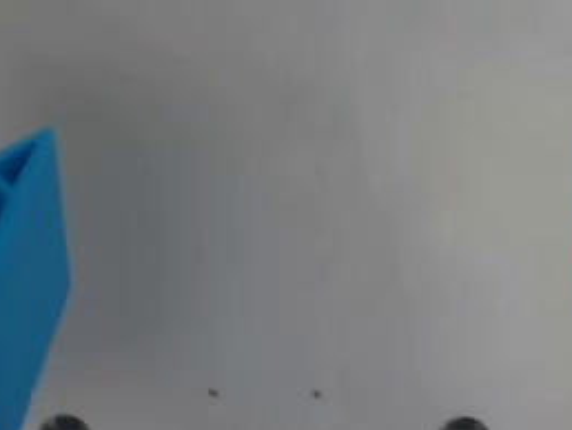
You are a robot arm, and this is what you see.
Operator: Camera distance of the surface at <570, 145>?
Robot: approximately 427 mm
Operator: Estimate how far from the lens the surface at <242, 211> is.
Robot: approximately 440 mm
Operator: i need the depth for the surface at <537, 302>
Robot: approximately 456 mm
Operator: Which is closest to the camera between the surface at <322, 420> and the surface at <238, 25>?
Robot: the surface at <238, 25>
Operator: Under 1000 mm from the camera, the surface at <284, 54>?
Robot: yes
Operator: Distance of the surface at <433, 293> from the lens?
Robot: approximately 454 mm
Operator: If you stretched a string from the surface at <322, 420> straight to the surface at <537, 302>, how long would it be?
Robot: approximately 88 mm
